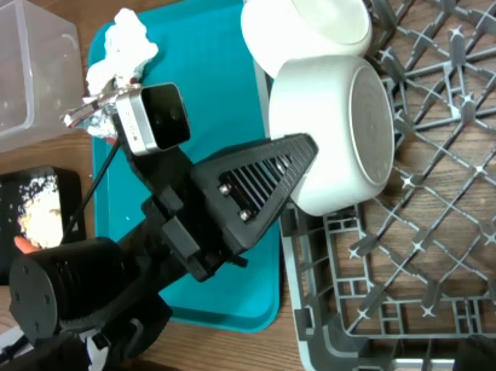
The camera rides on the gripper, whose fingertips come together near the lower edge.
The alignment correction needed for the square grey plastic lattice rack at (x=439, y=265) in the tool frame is 16.3 cm right and 13.6 cm down.
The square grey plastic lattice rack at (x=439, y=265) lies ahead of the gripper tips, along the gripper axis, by 25.5 cm.
